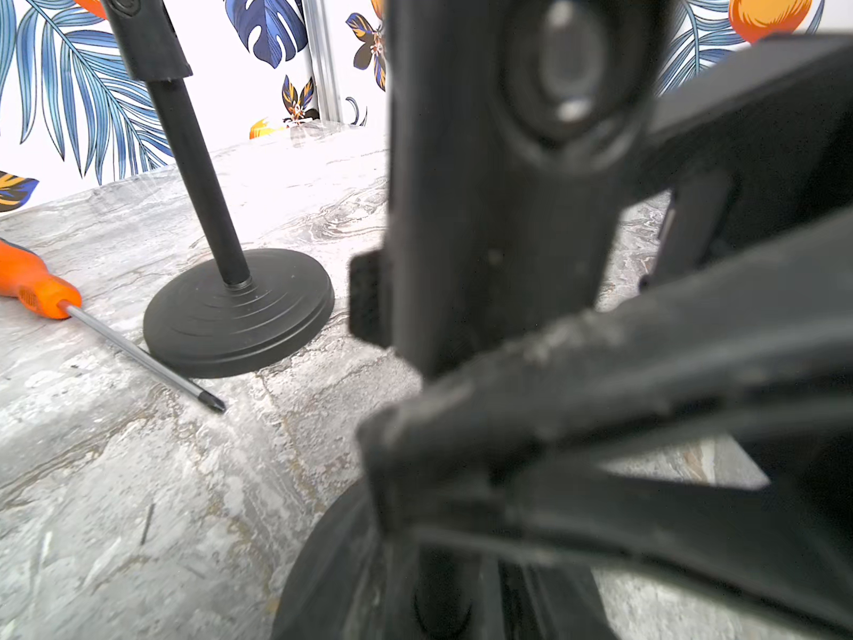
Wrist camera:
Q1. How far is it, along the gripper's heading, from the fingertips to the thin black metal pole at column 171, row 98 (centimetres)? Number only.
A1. 12.6

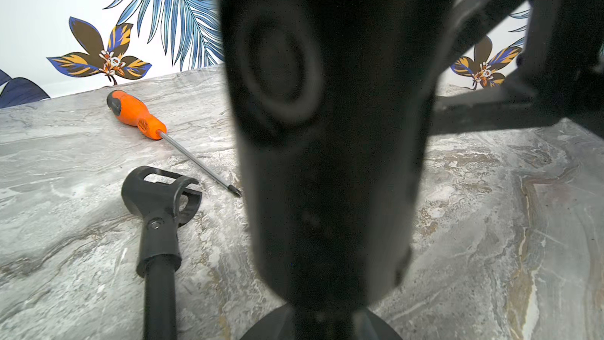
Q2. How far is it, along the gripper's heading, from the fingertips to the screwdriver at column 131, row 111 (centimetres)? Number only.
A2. 23.9

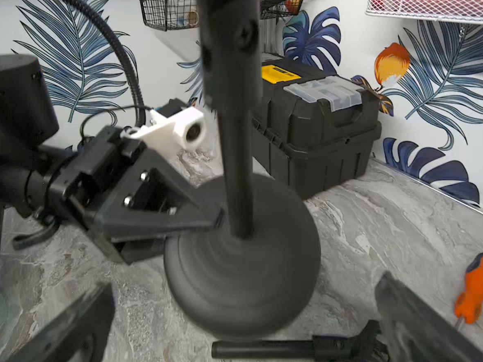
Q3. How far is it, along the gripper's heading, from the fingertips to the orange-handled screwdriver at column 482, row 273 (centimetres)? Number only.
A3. 19.1

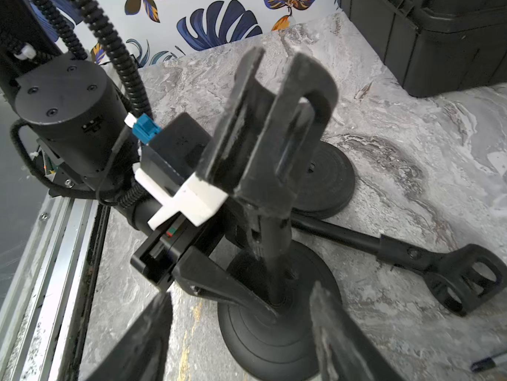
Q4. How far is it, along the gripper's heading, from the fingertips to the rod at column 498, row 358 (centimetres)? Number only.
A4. 4.8

